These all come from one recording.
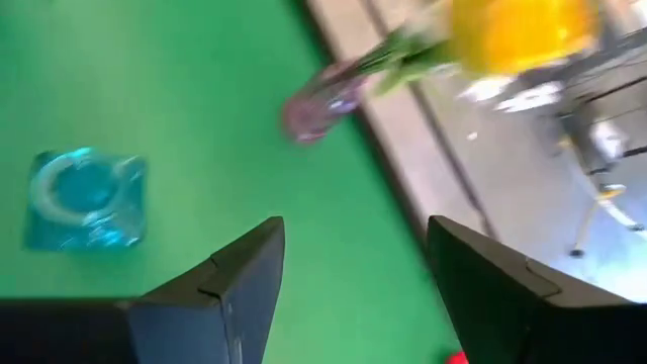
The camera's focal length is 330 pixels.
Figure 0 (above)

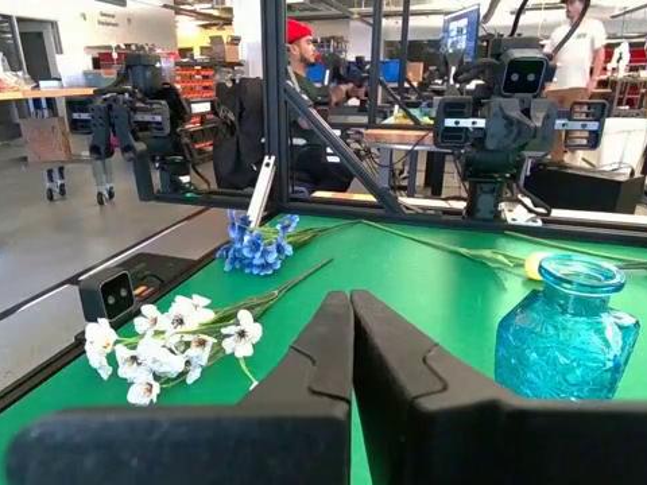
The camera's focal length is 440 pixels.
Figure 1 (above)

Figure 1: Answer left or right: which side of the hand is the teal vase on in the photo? Right
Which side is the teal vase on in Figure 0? Left
